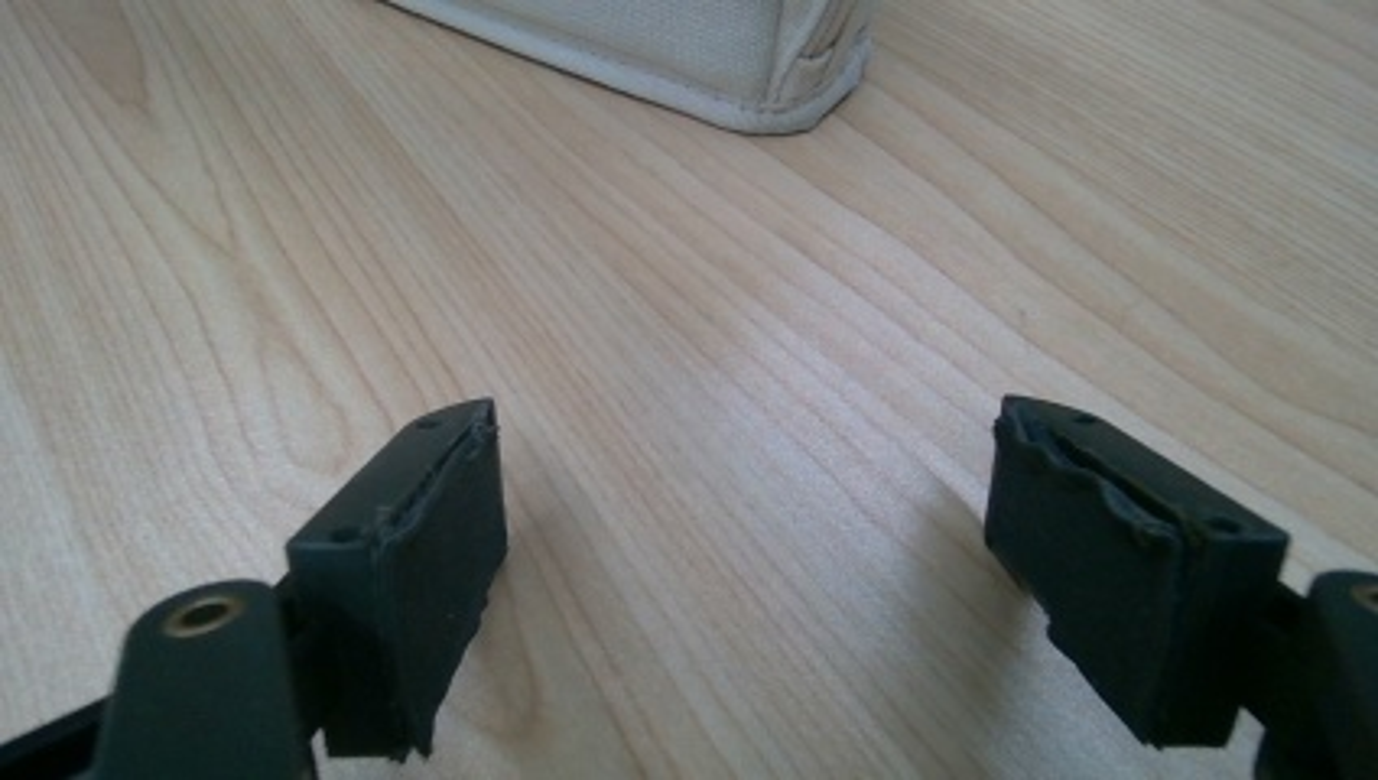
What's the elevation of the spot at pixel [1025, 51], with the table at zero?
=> About 0 millimetres.
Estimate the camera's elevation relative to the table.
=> About 99 millimetres.
